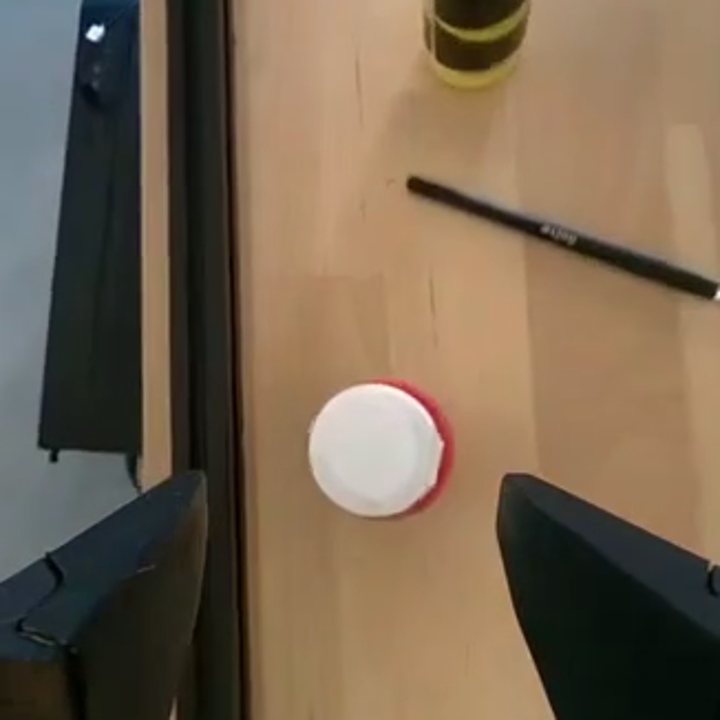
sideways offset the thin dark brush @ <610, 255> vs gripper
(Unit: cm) Probably 9.5 centimeters to the right.
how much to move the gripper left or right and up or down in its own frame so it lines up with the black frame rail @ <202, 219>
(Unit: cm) Move the gripper 4.0 centimeters to the left and 2.2 centimeters up.
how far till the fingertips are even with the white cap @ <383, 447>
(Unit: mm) The white cap @ <383, 447> is 34 millimeters ahead.
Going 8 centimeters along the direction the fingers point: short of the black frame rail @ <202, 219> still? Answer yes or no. Yes.
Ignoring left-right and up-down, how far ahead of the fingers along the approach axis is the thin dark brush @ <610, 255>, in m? That'd be 0.135 meters.
